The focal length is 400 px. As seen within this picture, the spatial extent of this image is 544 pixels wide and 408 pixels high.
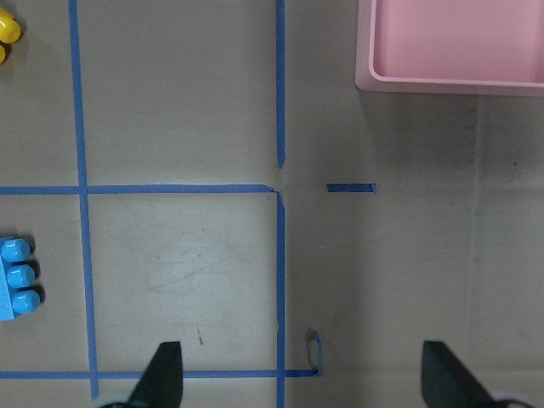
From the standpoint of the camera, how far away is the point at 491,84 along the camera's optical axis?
39.0 centimetres

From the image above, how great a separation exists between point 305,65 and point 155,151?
0.204 meters

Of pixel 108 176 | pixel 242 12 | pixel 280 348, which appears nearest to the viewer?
pixel 242 12

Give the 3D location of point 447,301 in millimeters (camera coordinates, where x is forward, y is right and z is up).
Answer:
(513, 218, -127)

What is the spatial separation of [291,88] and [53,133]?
0.287 meters

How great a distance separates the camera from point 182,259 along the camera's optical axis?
497 millimetres

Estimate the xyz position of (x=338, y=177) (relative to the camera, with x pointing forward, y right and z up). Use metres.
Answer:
(0.483, 0.073, 0.031)

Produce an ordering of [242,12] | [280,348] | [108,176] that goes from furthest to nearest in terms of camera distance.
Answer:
[280,348] > [108,176] > [242,12]

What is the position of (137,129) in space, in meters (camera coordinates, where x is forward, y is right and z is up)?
(0.471, -0.168, 0.087)

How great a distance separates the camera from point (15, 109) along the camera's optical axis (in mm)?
464

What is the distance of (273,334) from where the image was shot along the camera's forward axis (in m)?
0.515

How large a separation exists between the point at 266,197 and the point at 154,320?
0.214 metres

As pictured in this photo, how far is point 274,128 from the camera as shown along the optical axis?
1.550 feet

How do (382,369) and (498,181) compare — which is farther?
(382,369)

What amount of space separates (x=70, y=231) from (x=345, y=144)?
0.354 meters

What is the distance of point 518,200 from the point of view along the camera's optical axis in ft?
1.609

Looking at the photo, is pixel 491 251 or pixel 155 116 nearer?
pixel 155 116

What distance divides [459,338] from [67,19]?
619 millimetres

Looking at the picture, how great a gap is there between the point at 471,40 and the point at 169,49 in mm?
347

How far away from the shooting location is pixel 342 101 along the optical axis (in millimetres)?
468

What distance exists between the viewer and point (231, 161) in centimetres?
47.9

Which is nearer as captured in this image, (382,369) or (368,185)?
(368,185)

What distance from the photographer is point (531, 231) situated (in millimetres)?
498
